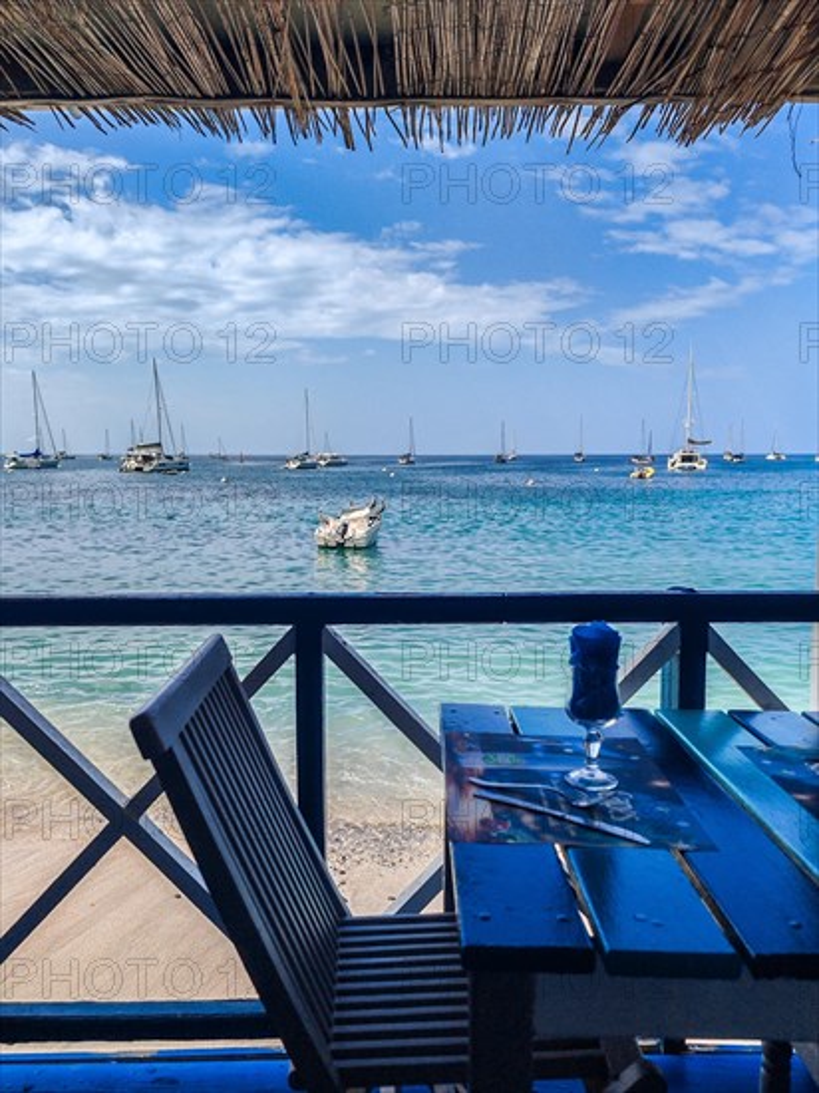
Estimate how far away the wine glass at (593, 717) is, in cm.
132.4
